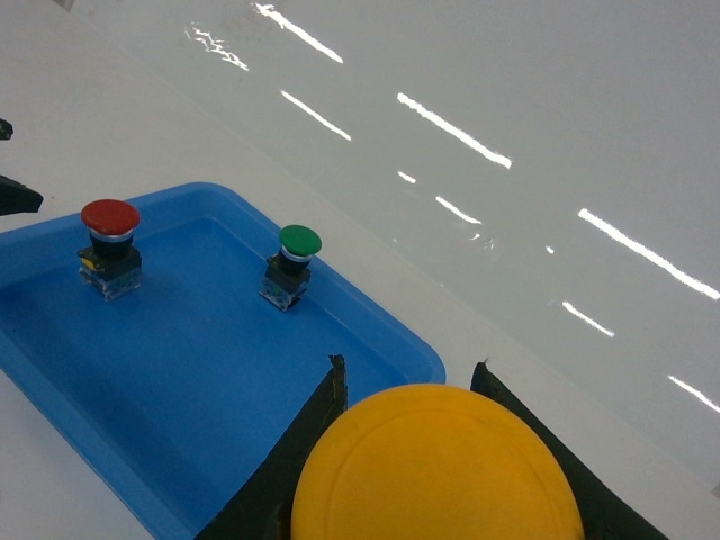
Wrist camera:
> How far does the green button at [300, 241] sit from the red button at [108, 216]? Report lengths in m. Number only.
0.147
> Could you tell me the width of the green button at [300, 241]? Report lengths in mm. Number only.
35
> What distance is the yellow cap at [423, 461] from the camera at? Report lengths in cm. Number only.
6.2
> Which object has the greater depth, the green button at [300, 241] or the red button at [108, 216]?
green button
